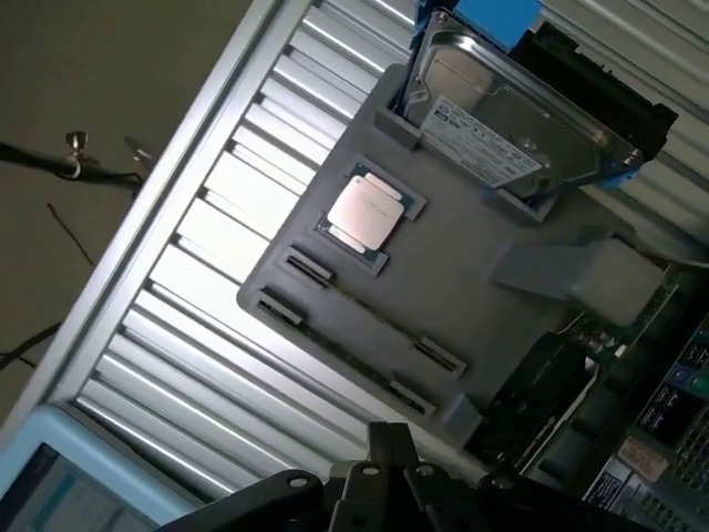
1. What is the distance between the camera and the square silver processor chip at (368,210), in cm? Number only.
29.8
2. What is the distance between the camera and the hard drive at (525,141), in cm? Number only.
20.2
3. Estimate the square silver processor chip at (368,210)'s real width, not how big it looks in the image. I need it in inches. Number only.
1.7
